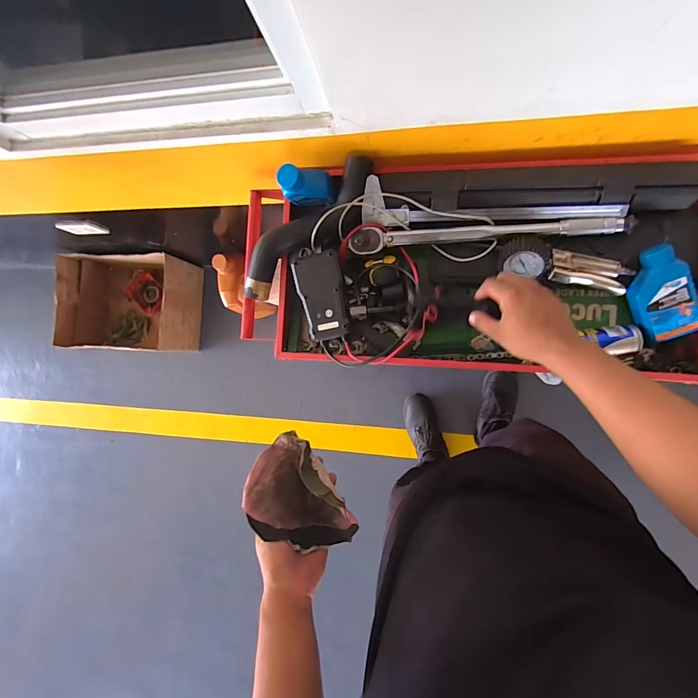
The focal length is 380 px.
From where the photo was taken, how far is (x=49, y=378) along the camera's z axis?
64.42 inches

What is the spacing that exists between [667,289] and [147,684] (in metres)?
2.313

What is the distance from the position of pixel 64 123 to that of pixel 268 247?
1.365ft

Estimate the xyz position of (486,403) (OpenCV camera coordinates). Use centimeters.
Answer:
(45.6, 18.0, 125.5)

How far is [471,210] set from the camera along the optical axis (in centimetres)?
61.0

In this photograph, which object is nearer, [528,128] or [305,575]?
[305,575]

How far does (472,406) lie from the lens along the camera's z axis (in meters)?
1.341

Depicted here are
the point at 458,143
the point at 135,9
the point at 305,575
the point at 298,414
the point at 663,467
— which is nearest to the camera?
the point at 663,467

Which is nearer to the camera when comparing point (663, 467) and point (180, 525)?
point (663, 467)

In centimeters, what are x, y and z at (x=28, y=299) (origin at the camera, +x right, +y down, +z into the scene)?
(-137.9, -21.3, 162.5)

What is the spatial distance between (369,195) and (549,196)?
283 mm

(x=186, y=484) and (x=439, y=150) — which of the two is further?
(x=186, y=484)

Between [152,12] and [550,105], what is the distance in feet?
3.846

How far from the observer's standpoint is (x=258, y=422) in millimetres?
1489

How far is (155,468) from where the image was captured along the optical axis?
63.95 inches

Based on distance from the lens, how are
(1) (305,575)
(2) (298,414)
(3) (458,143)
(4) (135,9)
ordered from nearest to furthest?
(1) (305,575) < (3) (458,143) < (4) (135,9) < (2) (298,414)

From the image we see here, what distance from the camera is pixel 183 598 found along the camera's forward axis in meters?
1.618

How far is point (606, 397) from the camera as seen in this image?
38.8 centimetres

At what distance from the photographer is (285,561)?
0.454 metres

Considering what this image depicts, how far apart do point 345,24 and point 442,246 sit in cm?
33.6

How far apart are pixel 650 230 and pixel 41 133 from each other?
3.345 ft

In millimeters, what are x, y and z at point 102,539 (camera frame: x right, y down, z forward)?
(-1124, 867, 1719)

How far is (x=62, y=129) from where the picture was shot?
662 millimetres
